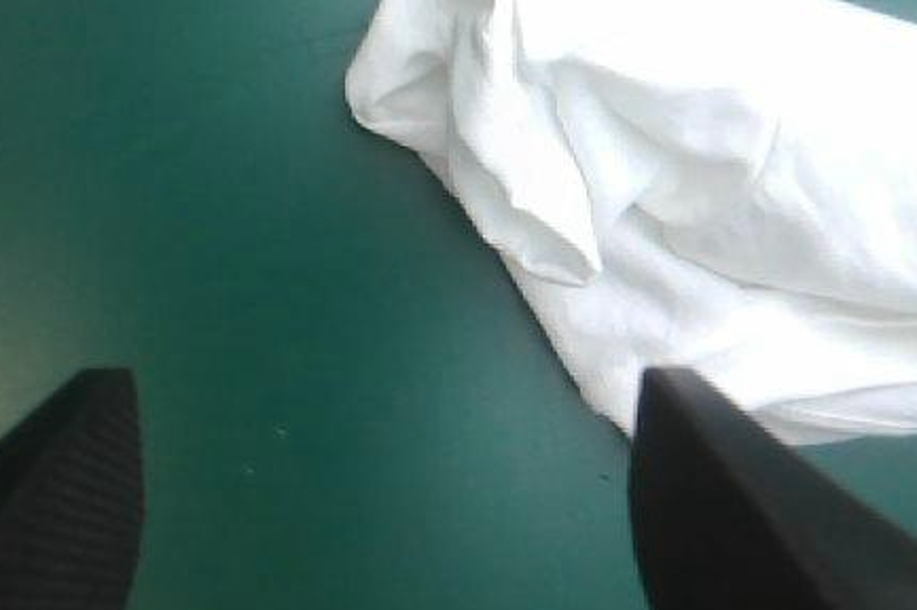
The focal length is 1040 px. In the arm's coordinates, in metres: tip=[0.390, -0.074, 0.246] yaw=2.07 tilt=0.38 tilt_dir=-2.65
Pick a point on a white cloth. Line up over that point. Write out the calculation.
White cloth: pixel (733, 174)
Where the gripper would land: (389, 294)
Error right in the picture ≈ 0.087 m
Error up in the picture ≈ 0.029 m
Picture right, in the arm's axes = (cos(yaw), sin(yaw)) = (cos(2.07), sin(2.07)) = (-0.479, 0.878)
Picture up, in the arm's axes = (-sin(yaw), cos(yaw)) = (-0.878, -0.479)
Move = error right * picture right + error up * picture up = 0.087 * (-0.479, 0.878) + 0.029 * (-0.878, -0.479) = (-0.067, 0.062) m
Goal = tip + move = (0.390, -0.074) + (-0.067, 0.062) = (0.323, -0.012) m
Length of the move = sqrt((-0.067)^2 + 0.062^2) = 0.091 m
Lined up before moving (within 0.02 m)? 0.091 >= 0.02, so no
